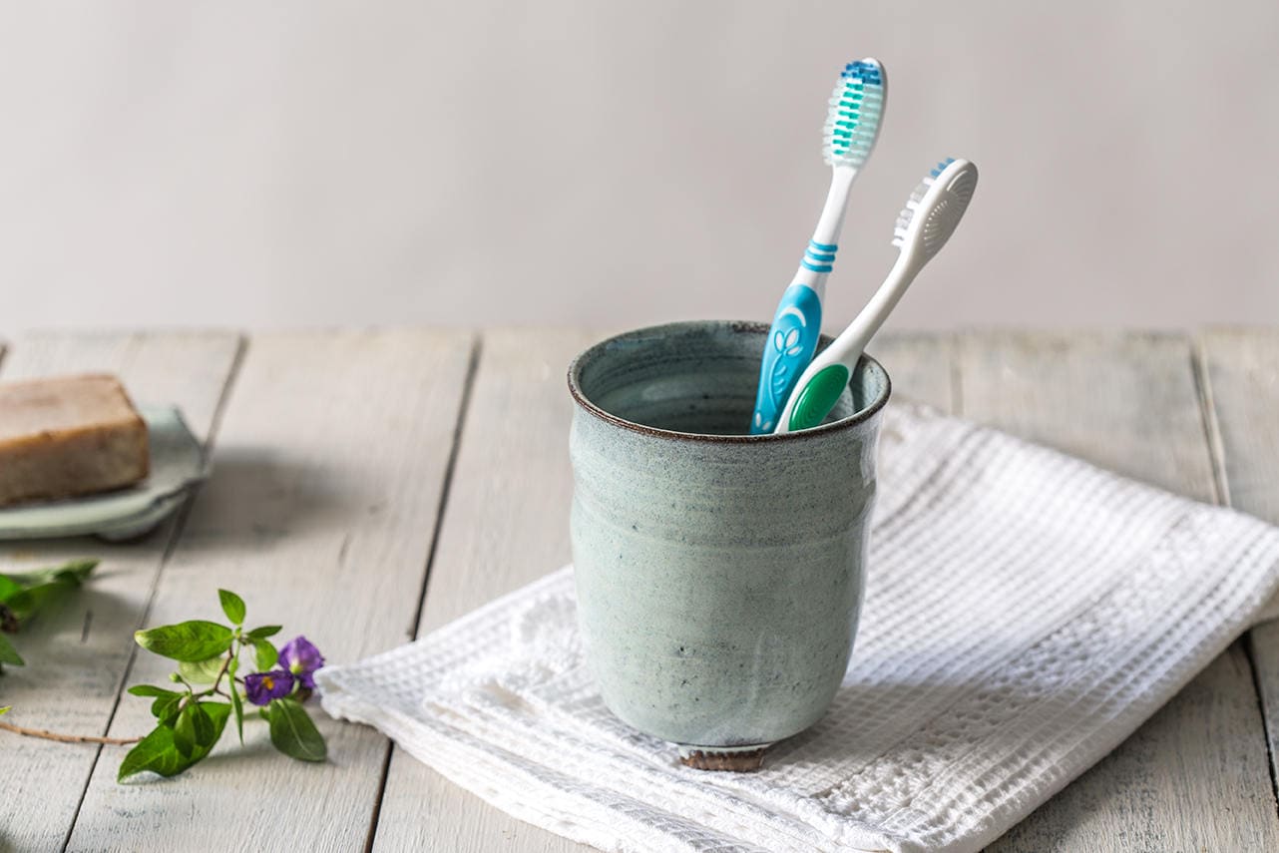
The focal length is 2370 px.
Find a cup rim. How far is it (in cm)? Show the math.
Position in the image: (703, 435)
Edge pixels: (568, 373), (883, 407)
Size in pixels = √((883 - 568)² + (407 - 373)²) = 317 px
Real size ≈ 8.2 cm
Distance from the camera = focal length × real size / size in pixels = 2370 × 8.2 / 317 = 61.3 cm
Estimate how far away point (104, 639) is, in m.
0.73
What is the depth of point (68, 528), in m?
0.78
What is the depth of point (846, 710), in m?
0.67
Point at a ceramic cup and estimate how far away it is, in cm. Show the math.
Position in the image: (713, 541)
Edge pixels: (690, 322), (740, 767)
Size in pixels = √((740 - 690)² + (767 - 322)²) = 448 px
Real size ≈ 11.7 cm
Distance from the camera = focal length × real size / size in pixels = 2370 × 11.7 / 448 = 61.9 cm
